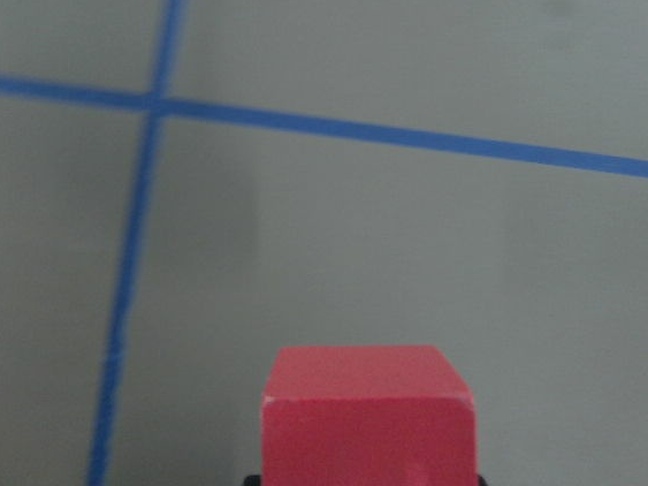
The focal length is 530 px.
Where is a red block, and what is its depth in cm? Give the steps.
Position in the image: (357, 416)
Endpoints: (261, 415), (473, 415)
Apparent span = 473 - 261 = 212 px
Physical span: about 4.9 cm
Depth = focal length * physical span / apparent span = 530 * 4.9 / 212 = 12.2 cm
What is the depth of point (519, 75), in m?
0.325
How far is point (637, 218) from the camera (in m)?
0.322
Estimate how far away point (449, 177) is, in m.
0.318
